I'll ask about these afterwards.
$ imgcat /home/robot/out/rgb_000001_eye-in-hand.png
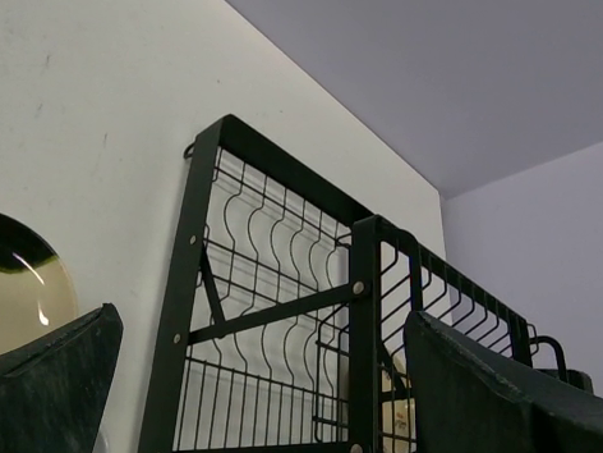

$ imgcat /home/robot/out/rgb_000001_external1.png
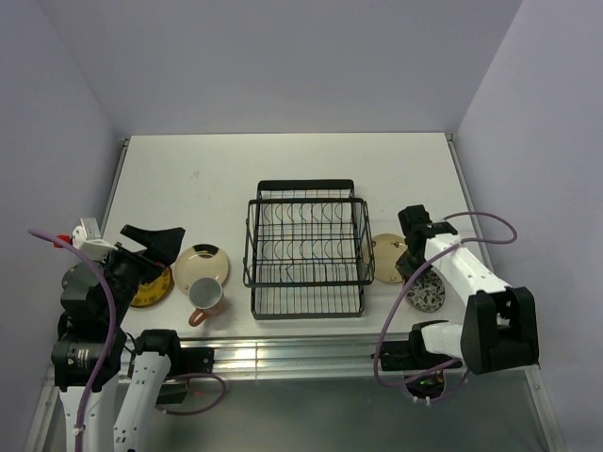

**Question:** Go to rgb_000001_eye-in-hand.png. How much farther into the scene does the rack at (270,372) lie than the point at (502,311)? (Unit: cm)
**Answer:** 8.0

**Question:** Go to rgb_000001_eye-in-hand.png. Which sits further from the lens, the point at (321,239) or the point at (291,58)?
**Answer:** point at (291,58)

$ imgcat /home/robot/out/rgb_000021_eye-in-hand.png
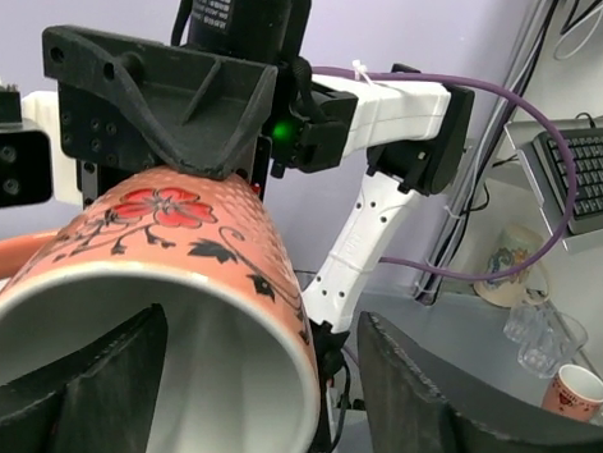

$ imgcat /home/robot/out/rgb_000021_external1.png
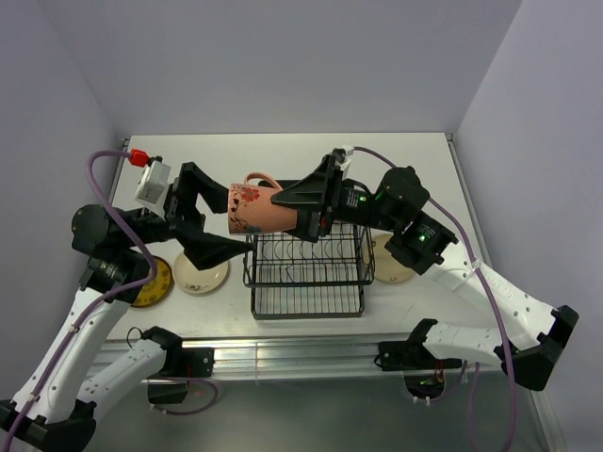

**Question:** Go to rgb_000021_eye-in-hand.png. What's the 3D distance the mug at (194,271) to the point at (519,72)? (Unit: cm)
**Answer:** 77.1

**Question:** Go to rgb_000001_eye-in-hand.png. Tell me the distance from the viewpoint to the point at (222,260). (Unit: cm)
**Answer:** 53.9

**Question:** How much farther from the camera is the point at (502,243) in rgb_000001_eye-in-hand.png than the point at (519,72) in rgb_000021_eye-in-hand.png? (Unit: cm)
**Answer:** 26.8

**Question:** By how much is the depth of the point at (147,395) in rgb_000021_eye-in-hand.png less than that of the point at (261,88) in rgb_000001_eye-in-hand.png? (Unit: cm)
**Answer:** 59.1

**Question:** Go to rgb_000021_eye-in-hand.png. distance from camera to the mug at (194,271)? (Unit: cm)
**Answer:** 9.6

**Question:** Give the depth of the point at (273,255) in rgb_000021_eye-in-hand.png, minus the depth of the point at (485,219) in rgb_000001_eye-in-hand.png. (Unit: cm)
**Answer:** -93.7

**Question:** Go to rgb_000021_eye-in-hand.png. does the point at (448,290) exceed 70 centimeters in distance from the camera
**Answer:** yes

